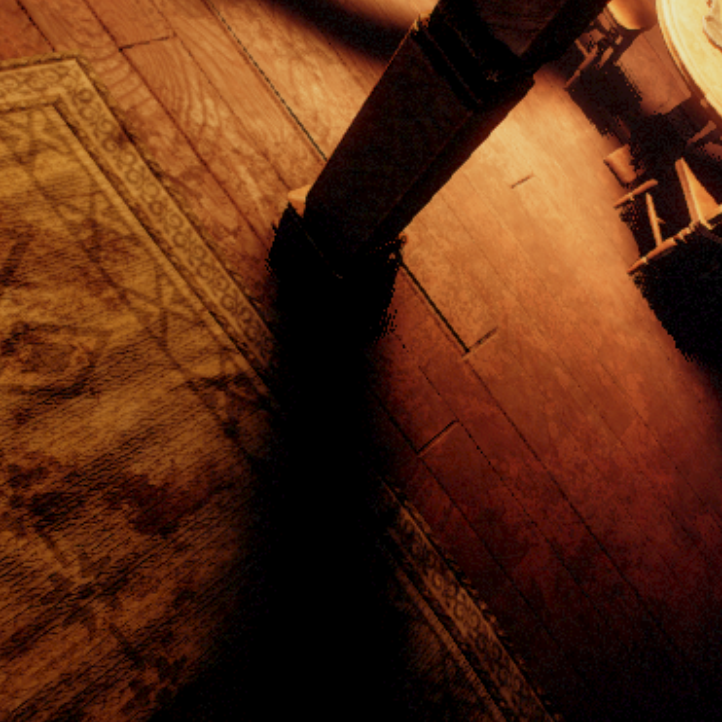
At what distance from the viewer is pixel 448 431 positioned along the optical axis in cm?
254

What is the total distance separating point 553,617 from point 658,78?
416 centimetres

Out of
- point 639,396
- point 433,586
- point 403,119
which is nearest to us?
point 403,119

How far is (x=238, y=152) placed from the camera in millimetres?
2612

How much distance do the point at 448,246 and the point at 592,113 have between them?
1.86m

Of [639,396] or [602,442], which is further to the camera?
[639,396]

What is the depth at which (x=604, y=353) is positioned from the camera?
314 centimetres

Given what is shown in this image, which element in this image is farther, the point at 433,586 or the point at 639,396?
the point at 639,396

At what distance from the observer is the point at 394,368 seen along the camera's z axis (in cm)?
254

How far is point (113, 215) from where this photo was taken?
2252mm

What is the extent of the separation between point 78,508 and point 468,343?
1.61 meters

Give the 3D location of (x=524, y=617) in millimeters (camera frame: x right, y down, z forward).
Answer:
(651, 1008, 2369)

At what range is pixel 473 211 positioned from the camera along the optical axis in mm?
3106

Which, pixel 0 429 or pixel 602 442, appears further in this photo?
pixel 602 442

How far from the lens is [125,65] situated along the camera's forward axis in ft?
8.33

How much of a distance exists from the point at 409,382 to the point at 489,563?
2.57 feet

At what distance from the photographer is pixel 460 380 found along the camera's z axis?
105 inches

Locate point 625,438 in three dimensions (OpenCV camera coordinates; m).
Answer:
(1.34, 0.39, 2.98)

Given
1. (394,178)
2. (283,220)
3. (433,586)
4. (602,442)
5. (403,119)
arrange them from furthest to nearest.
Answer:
(602,442)
(283,220)
(433,586)
(394,178)
(403,119)

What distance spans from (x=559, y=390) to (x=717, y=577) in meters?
1.24

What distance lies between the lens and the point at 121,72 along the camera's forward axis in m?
2.52

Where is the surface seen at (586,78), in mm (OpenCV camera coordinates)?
(1553, -1911, 4089)

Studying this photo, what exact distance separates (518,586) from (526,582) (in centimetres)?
4
